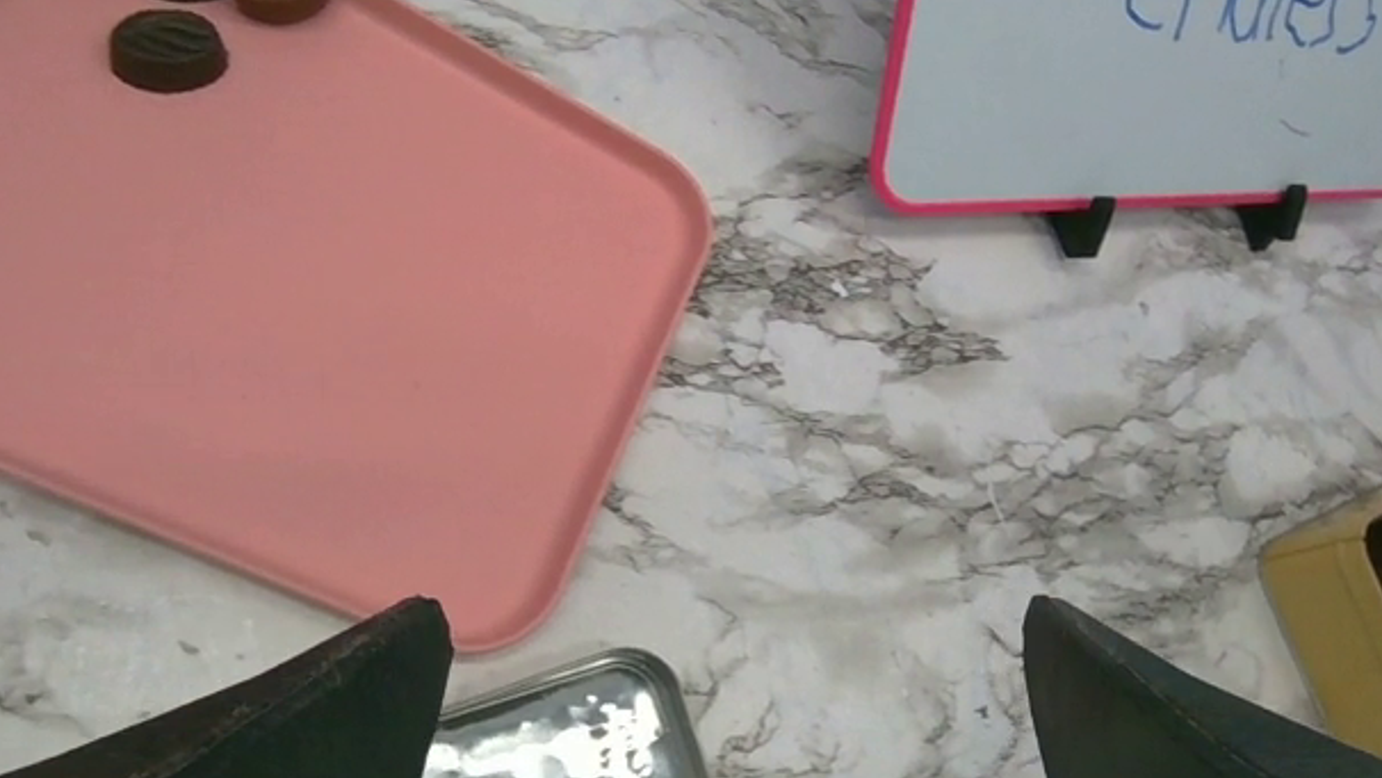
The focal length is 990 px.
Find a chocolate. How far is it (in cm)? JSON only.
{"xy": [169, 53], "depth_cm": 33.4}
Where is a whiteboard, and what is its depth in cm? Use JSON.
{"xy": [1150, 69], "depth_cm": 46.0}
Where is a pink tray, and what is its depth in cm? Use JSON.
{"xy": [277, 304], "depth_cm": 34.0}
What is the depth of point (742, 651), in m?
0.380
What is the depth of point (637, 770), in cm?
34.8
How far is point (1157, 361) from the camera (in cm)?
51.7
